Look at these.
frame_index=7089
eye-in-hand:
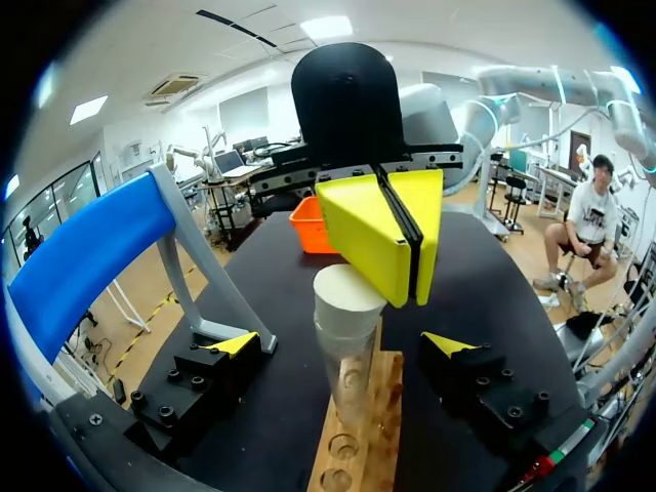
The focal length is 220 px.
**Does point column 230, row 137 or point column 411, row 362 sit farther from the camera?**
Point column 230, row 137

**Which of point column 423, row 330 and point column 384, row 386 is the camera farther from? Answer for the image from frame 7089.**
Point column 423, row 330

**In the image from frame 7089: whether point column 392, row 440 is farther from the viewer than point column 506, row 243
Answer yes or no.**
No

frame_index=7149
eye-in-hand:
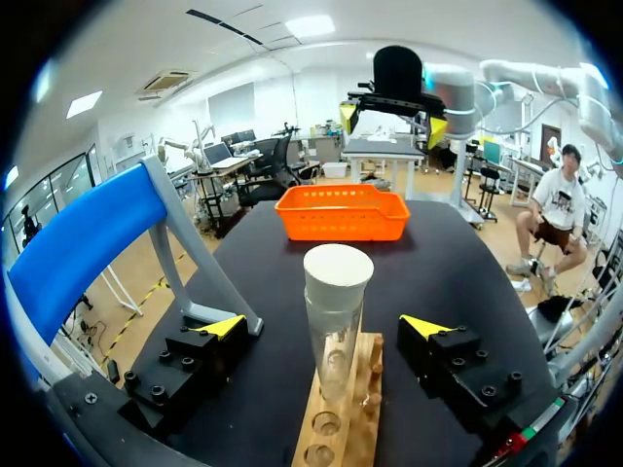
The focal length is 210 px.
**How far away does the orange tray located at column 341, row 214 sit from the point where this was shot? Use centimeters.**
About 42.0 cm

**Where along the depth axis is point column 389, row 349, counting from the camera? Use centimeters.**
About 24.1 cm

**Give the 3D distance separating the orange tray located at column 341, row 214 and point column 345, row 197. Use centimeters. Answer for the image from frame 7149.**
About 14.0 cm

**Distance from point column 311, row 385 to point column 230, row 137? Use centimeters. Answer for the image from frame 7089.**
About 650.6 cm

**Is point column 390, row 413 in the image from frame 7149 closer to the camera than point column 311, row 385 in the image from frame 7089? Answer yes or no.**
Yes

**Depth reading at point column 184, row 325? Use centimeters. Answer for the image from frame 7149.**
About 28.6 cm

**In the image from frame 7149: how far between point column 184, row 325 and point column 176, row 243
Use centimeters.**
About 241.4 cm

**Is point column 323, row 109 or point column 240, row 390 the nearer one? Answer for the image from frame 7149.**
Point column 240, row 390

